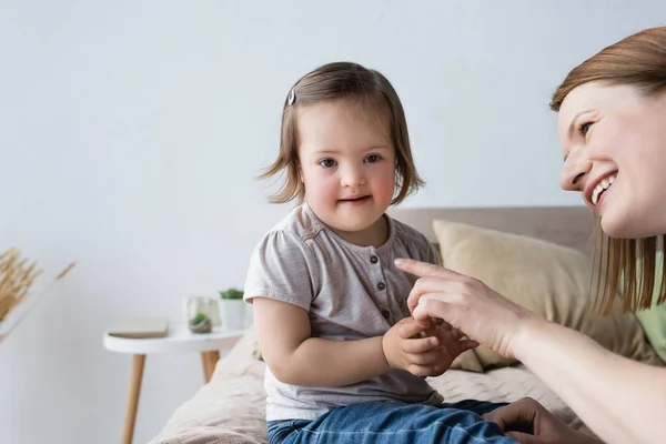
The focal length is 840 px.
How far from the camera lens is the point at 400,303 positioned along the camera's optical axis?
1.38m

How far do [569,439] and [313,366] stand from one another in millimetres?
396

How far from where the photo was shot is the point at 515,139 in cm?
295

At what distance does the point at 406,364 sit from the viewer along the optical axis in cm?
119

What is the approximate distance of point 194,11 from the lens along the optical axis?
300 centimetres

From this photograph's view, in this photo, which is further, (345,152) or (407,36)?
(407,36)

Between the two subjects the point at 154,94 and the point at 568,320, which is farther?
the point at 154,94

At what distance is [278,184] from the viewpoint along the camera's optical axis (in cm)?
295

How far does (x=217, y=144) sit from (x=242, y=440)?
6.01 feet

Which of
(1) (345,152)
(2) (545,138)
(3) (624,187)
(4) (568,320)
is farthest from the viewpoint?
(2) (545,138)

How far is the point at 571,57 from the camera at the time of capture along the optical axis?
2.93 meters

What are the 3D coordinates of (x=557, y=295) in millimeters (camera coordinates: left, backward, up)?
(-609, -2279, -200)

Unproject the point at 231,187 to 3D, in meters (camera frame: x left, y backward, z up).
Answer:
(0.37, -3.02, 0.13)

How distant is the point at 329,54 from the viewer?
9.77 ft

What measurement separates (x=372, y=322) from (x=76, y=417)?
6.81 ft

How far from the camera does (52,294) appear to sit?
3.01 meters

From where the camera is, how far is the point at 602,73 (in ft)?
3.64

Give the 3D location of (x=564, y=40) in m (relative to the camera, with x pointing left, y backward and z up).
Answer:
(-0.81, -2.93, 0.63)

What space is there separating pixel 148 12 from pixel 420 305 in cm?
224

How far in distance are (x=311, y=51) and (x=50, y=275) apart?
1.23 meters

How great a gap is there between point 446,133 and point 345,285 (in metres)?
1.72

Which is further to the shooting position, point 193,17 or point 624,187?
point 193,17

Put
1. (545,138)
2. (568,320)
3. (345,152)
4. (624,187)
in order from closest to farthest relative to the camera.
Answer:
(624,187) < (345,152) < (568,320) < (545,138)
